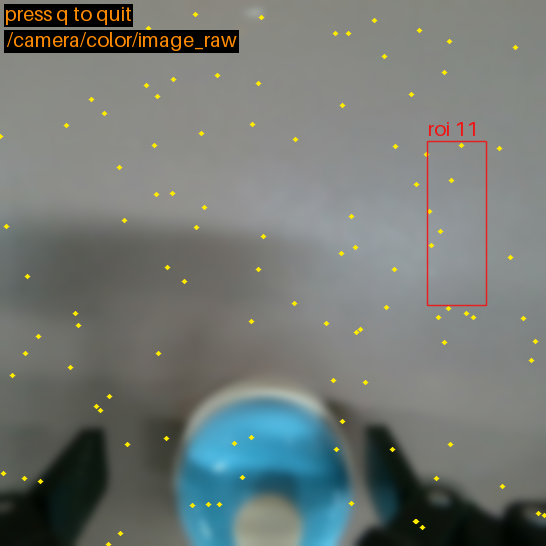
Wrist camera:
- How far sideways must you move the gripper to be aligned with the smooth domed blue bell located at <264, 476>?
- right by 0.4 in
